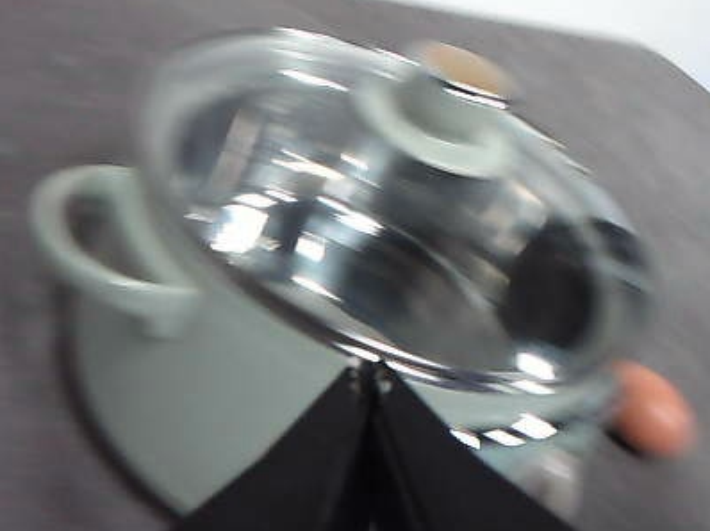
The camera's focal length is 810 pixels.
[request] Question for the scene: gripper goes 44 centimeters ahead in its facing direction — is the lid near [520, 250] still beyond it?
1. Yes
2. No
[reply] 2
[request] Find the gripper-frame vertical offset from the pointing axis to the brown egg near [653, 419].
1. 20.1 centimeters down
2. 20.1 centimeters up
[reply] 1
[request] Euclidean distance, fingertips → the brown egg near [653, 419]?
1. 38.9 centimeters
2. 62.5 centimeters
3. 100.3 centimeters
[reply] 1
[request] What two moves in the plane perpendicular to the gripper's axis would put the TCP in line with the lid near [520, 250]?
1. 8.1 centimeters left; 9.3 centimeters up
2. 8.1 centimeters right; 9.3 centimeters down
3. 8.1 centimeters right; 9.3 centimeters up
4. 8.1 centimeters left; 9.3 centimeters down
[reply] 2
